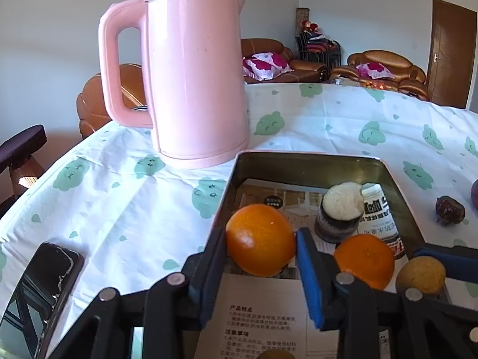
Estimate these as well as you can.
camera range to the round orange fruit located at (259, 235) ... 11 cm
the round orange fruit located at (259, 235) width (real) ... 4 cm
